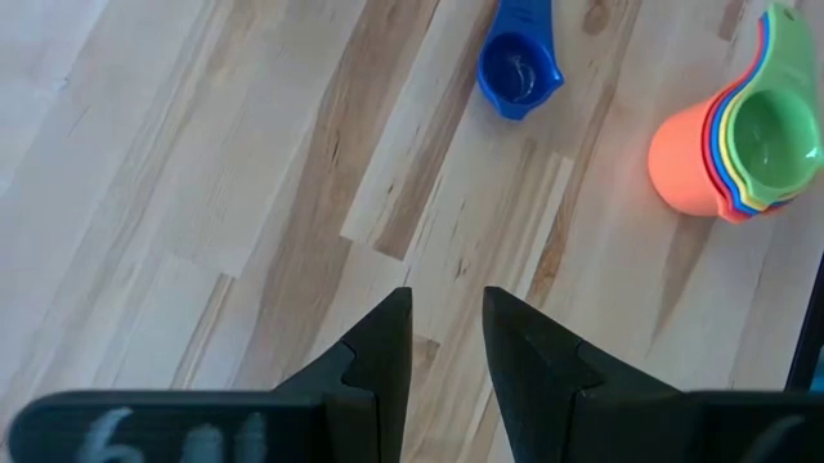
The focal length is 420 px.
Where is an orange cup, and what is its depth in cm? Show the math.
Location: (683, 181)
Endpoints: (679, 113), (688, 212)
Apparent span = √((688 − 679)² + (212 − 113)²) = 99 px
Physical span ≈ 6.9 cm
Depth = focal length × physical span ÷ apparent span = 420 × 6.9 ÷ 99 = 29.3 cm
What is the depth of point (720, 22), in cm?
32.6
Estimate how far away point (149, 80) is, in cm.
24.7
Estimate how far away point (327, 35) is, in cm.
26.8
